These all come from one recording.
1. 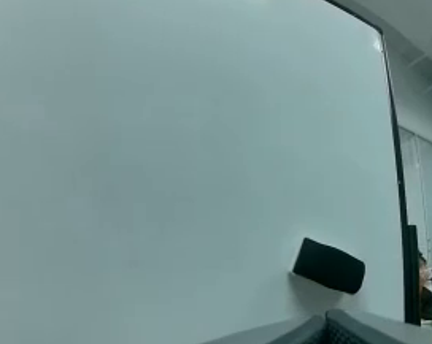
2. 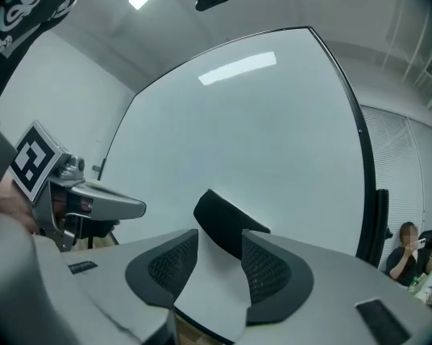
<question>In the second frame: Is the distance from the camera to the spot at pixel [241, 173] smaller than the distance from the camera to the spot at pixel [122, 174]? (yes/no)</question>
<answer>yes</answer>
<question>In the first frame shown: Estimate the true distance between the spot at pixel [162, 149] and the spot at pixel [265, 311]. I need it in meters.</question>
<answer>Estimated: 0.244 m.</answer>
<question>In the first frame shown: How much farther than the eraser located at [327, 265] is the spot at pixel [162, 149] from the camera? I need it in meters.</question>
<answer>It's 0.052 m deeper.</answer>
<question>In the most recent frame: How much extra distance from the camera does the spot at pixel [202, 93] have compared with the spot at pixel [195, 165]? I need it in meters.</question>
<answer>0.056 m farther.</answer>
